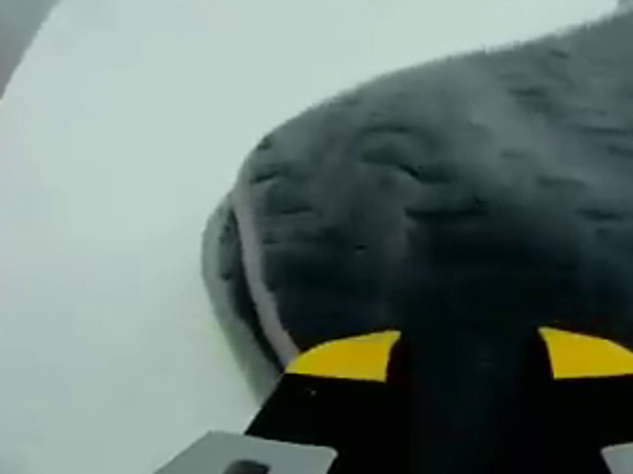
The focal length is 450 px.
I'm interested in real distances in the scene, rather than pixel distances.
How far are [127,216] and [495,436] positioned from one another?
0.18 metres

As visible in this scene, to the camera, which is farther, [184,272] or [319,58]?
[319,58]

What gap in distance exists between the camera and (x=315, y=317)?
5.49 inches

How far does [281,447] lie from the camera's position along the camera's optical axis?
7.9 centimetres

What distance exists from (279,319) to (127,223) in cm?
10.5

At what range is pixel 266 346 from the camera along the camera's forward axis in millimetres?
149

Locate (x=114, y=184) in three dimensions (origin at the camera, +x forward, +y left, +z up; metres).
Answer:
(0.227, 0.110, 0.021)

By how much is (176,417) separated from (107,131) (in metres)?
0.19

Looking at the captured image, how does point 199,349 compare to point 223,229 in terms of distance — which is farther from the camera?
point 223,229

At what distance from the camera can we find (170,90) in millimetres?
285

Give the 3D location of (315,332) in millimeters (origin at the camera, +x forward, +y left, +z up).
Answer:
(137, 1, -29)

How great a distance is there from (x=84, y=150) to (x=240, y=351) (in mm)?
180

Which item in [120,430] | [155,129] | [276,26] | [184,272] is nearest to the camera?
[120,430]

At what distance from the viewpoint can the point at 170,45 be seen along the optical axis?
1.115 feet

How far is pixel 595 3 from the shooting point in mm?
283

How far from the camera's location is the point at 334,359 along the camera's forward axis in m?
0.10

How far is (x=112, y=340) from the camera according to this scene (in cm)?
16.4

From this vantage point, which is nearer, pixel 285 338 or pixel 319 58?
pixel 285 338

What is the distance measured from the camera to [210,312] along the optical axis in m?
0.17

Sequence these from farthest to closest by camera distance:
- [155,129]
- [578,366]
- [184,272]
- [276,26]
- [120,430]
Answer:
[276,26] → [155,129] → [184,272] → [120,430] → [578,366]

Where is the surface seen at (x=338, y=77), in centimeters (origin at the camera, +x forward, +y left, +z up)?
(25.6, -1.1, 9.2)

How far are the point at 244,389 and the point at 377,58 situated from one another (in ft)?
0.69
